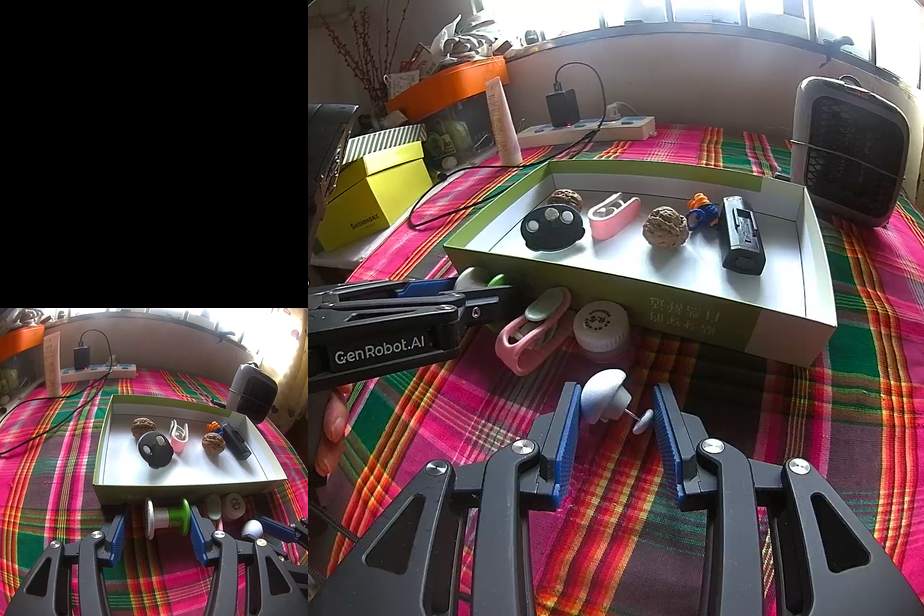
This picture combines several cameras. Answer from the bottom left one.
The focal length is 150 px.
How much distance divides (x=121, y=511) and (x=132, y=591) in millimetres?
69

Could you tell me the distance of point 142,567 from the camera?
0.315 feet

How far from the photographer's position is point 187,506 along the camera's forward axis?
0.104m

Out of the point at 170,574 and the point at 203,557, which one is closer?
the point at 203,557

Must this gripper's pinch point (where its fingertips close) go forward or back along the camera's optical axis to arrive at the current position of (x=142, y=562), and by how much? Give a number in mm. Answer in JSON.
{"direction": "back", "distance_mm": 31}

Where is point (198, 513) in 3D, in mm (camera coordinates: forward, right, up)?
(100, 33, -38)

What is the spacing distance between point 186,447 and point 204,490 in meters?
0.083

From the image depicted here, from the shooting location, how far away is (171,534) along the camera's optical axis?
0.117 meters

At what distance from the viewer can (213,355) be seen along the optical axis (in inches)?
17.39

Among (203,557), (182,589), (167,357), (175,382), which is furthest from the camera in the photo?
(167,357)

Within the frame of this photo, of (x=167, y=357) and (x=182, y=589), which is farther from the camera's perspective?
(x=167, y=357)

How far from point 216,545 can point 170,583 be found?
0.195ft

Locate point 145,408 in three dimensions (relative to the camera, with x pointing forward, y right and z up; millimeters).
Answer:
(210, -13, 80)

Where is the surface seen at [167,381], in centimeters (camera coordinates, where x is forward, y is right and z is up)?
(36.4, 3.6, 22.7)

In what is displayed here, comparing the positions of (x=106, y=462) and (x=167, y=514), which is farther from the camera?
(x=106, y=462)

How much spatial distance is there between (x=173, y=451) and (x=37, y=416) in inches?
9.69

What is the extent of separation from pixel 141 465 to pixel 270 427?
41.4 centimetres

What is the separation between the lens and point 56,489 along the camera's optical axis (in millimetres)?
125

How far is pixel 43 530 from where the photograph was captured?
0.313ft

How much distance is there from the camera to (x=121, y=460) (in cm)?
15.8

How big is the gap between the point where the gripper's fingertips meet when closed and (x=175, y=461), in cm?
6.2

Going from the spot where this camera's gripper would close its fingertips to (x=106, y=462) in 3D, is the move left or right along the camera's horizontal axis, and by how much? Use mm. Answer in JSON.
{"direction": "left", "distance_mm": 55}

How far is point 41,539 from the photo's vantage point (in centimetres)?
9.0

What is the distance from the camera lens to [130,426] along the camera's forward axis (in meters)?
0.198

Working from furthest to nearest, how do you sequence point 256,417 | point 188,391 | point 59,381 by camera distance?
point 188,391
point 256,417
point 59,381

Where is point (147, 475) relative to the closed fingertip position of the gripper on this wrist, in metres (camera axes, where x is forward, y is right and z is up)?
(0.023, -0.009, 0.027)

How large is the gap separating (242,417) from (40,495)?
0.331 meters
